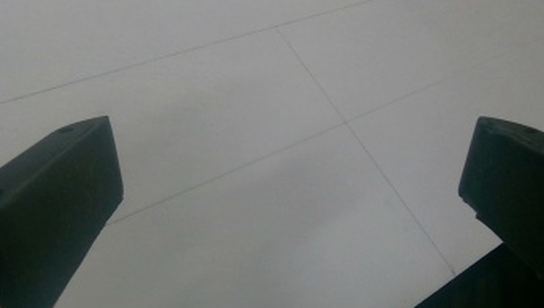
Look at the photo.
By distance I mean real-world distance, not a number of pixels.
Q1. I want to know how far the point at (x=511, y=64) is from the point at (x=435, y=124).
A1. 10.6 centimetres.

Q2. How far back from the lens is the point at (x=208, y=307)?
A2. 16.0 centimetres.

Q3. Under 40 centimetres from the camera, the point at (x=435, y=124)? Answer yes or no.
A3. Yes.

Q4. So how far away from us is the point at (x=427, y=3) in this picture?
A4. 29.9 centimetres.

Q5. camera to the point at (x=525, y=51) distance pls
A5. 29.0 centimetres.

